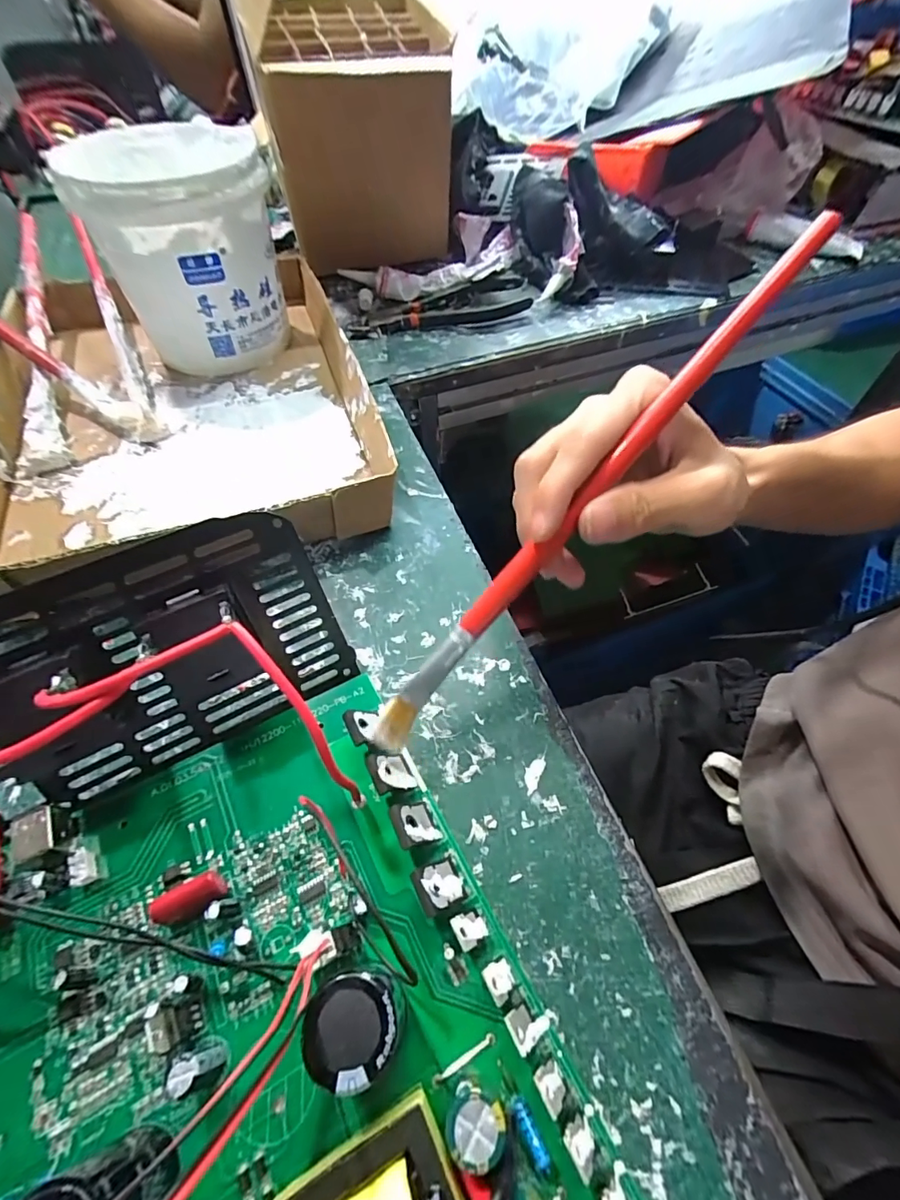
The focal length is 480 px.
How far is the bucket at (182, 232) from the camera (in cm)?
34.9
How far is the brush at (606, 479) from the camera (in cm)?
18.7
